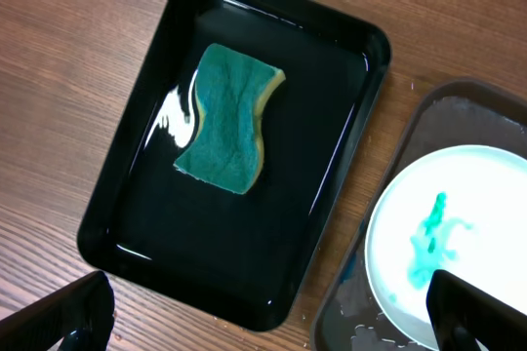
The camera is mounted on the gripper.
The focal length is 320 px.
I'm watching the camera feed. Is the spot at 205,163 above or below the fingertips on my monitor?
Above.
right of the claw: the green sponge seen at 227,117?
No.
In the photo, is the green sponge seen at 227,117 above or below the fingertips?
Above.
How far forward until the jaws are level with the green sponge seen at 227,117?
About 186 millimetres.
